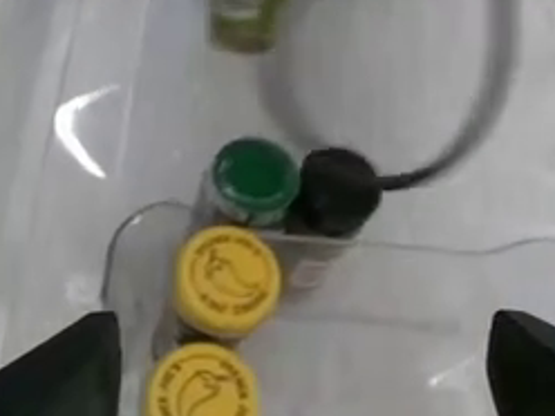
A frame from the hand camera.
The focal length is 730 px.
1. 10 centimeters — is pixel (1, 388) closer than that to the camera?
Yes.
2. does pixel (381, 215) sit closer to the lens than pixel (309, 408) does
No.
3. Tell me how far it is between pixel (146, 338) and pixel (106, 90). [centimetres] Reply in plain English.
That's roughly 17.9 centimeters.
4. Which is closest to the camera between pixel (146, 338) and pixel (106, 90)? Reply in plain English.
Pixel (146, 338) is closer.
5. Depth-wise, pixel (529, 287) or pixel (193, 269): which comes first? Reply in plain English.
Pixel (193, 269), by the look of it.
6. From pixel (529, 287), how far is pixel (193, 269) (centimetres)? Reply in plain English.
approx 27.5 centimeters
